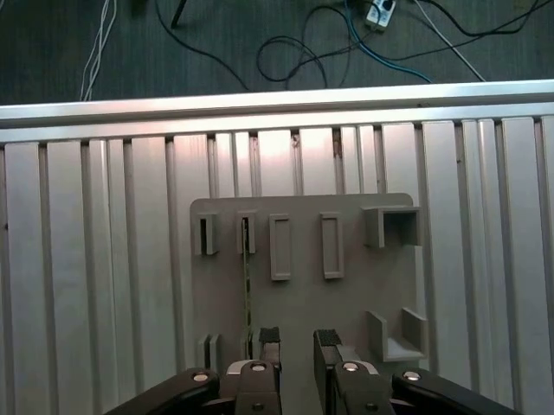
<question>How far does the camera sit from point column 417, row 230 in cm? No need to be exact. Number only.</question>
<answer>28</answer>
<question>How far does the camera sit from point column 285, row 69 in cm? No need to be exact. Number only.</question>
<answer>117</answer>
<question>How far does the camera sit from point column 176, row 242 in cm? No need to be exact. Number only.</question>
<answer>32</answer>
